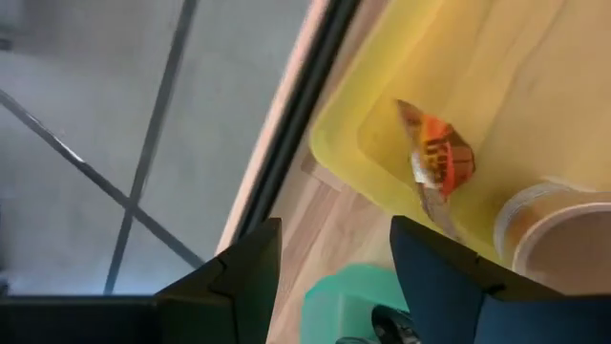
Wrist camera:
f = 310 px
the round tan jar near [558, 229] distance from viewpoint: 5 inches
L/R offset to the round tan jar near [558, 229]: Right: 3 inches
lateral correction for the small orange snack packet near [438, 159]: Right
